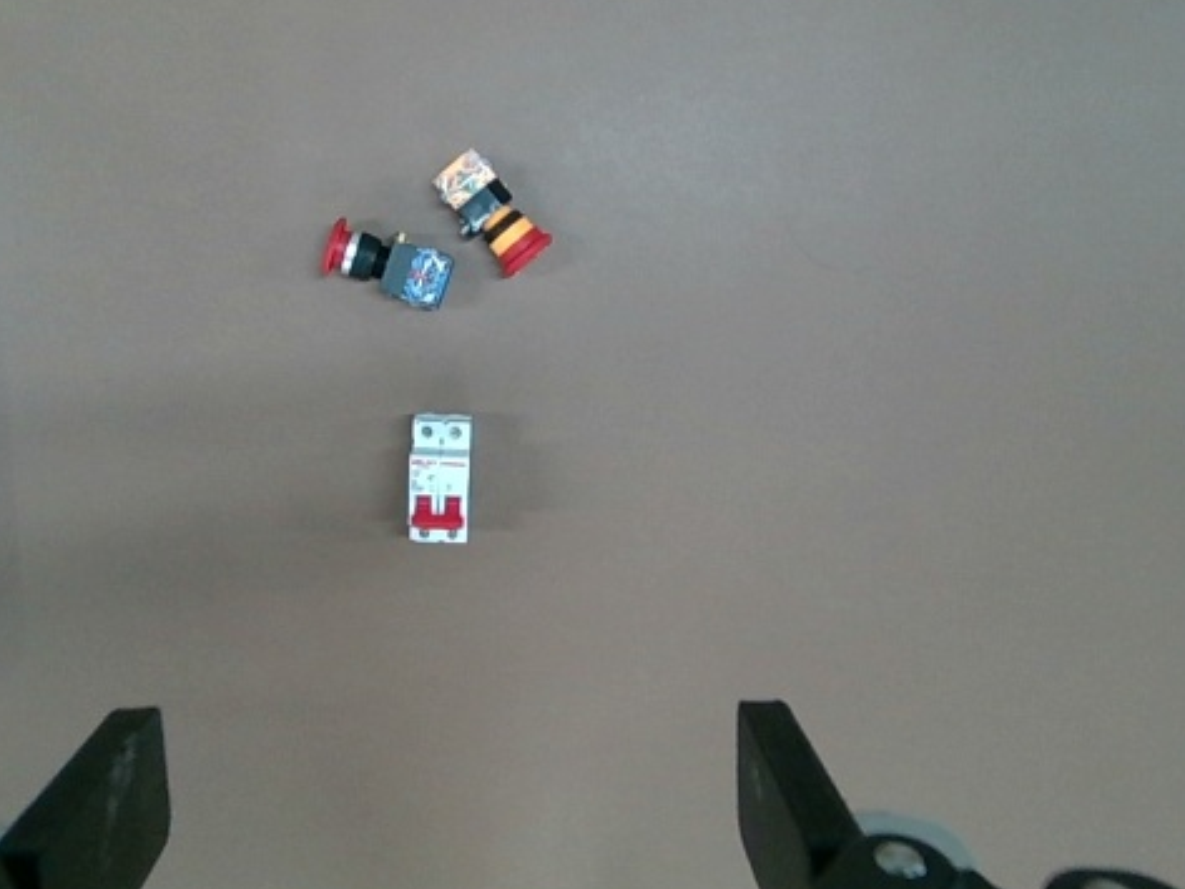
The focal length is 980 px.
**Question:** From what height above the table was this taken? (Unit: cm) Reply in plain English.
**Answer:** The lens's height over the table is 63.0 cm.

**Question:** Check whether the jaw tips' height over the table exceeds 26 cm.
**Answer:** yep

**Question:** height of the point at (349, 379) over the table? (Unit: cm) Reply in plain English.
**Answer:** The point at (349, 379) is 0.0 cm above the table.

